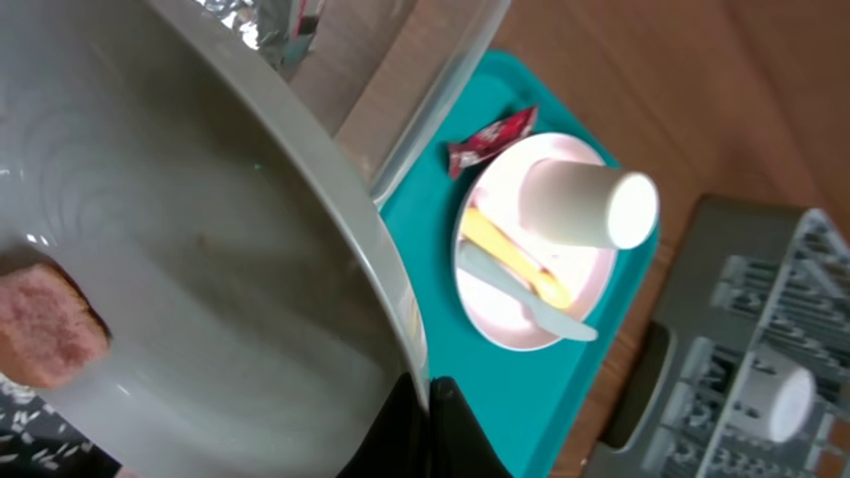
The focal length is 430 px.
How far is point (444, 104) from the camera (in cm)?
20.9
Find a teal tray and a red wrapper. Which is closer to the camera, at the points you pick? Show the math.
Teal tray: at (523, 387), depth ~ 41.3 cm
Red wrapper: at (470, 152), depth ~ 32.3 cm
Compare the depths: 32.3 < 41.3
Closer to the camera: red wrapper
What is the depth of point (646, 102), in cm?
43.1
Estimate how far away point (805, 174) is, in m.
0.638
